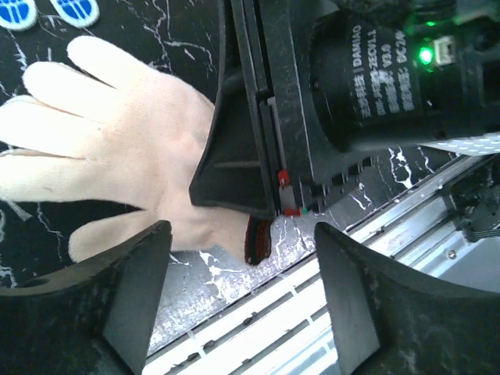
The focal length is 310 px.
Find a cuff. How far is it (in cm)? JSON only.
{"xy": [258, 240], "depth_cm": 15.9}
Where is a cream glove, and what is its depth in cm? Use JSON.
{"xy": [122, 140], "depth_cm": 22.1}
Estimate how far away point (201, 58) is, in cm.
25.9
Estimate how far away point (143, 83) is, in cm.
22.9
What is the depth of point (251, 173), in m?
0.15
